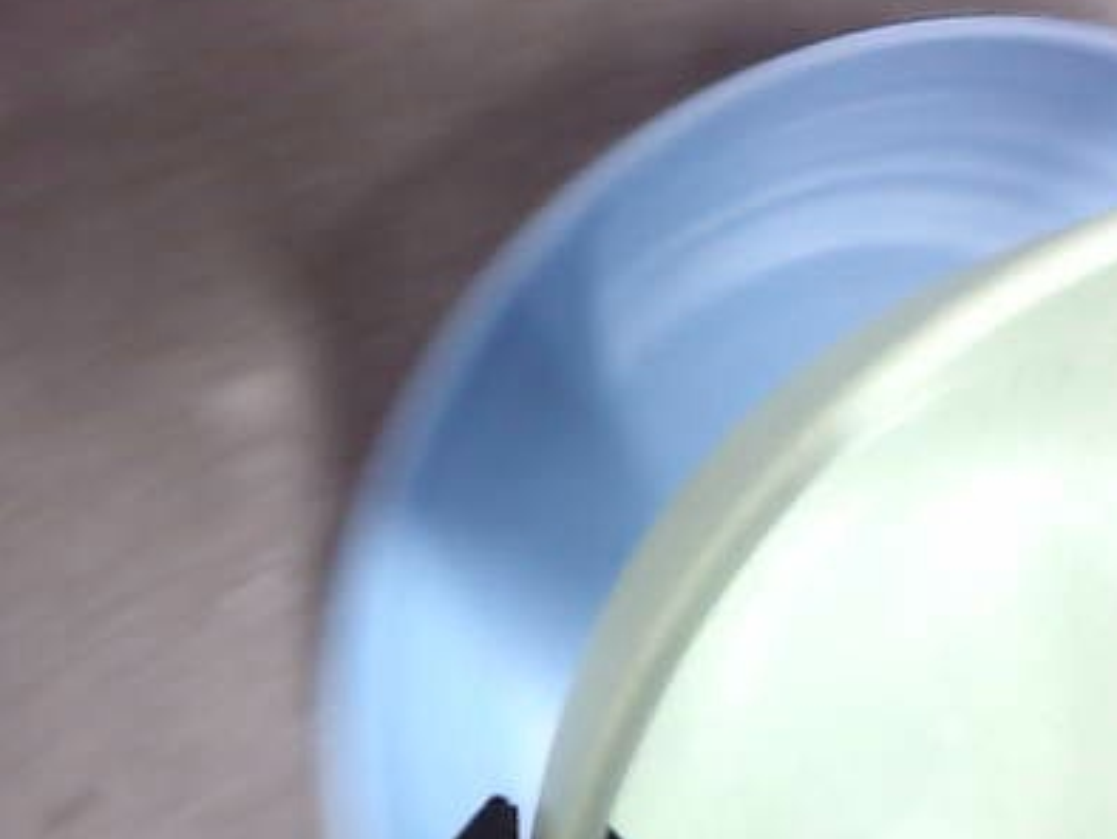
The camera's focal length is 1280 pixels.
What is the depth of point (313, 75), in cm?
19.5
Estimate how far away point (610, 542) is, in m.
0.207
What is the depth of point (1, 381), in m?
0.192
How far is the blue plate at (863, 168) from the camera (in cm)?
19.9
